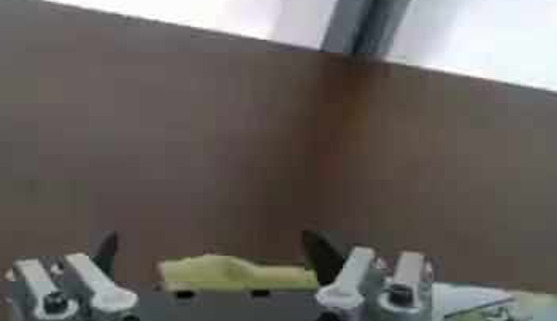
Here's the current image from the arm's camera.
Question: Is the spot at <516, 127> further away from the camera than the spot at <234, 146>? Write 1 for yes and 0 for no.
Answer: 1

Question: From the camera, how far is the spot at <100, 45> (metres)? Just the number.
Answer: 0.448

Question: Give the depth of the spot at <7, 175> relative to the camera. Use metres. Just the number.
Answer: 0.292

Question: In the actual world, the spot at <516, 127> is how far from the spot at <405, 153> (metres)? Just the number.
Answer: 0.153

